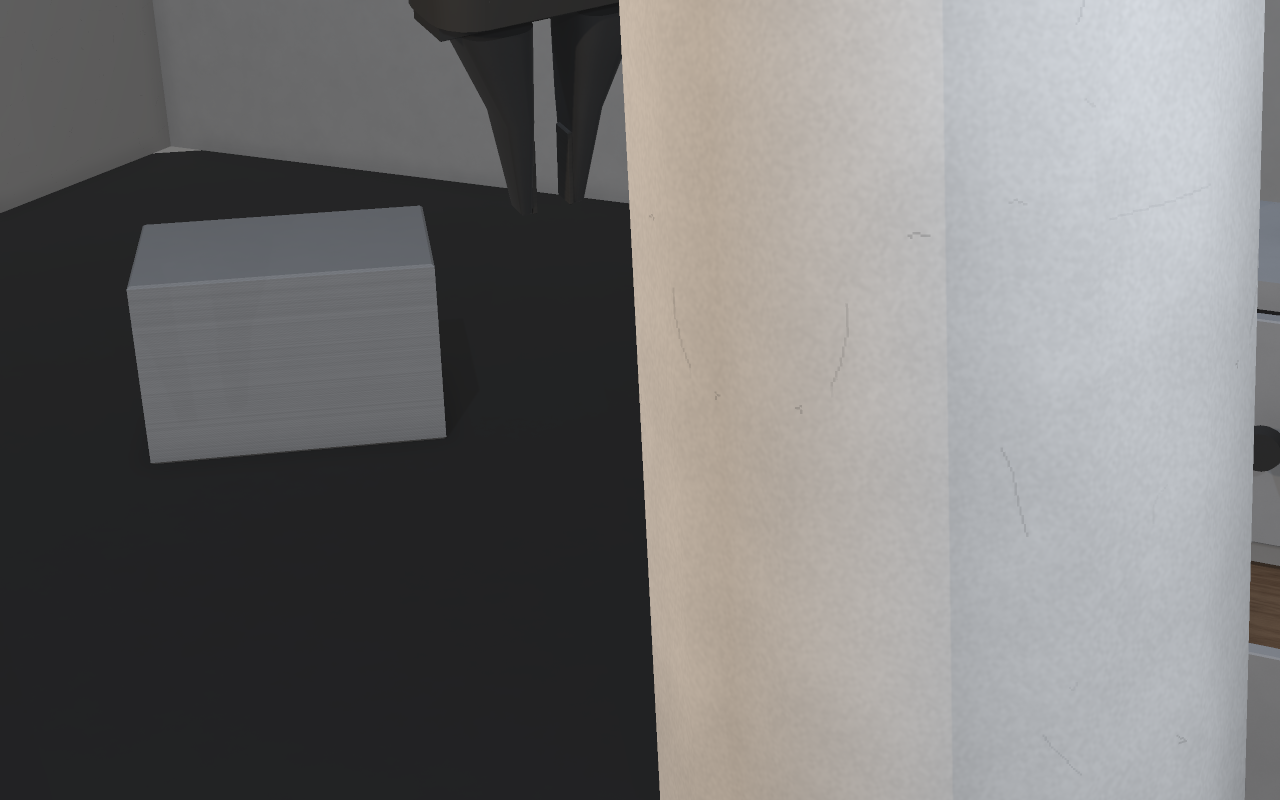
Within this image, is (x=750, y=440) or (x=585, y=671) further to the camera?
(x=585, y=671)

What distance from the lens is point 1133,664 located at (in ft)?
0.69

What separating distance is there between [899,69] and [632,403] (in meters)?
2.87

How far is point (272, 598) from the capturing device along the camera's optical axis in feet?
8.15

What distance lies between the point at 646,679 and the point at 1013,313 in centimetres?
211.2

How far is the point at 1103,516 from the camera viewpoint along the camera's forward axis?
203mm

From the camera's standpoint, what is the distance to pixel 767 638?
0.21m

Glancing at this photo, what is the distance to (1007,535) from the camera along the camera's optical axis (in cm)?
20.2

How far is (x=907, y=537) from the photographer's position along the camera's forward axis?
20.3cm

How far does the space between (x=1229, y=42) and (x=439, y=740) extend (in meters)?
2.03

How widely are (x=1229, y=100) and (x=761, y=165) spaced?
2.08 inches

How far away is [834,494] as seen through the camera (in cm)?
20.5

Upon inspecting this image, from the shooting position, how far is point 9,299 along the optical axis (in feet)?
11.79

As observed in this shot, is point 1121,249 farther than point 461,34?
No

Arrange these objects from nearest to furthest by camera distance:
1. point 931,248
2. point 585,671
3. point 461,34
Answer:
1. point 931,248
2. point 461,34
3. point 585,671

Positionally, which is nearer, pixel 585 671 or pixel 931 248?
pixel 931 248

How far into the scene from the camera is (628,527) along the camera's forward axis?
2.65 m

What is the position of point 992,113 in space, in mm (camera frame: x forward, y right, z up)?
(191, 37, 30)

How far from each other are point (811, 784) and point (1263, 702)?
3.036 feet

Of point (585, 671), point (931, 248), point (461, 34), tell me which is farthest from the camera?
point (585, 671)

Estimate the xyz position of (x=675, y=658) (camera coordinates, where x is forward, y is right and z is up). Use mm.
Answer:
(232, 4, -32)

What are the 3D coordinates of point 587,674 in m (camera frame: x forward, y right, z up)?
(2.292, -0.065, -0.340)

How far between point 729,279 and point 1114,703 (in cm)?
6.5
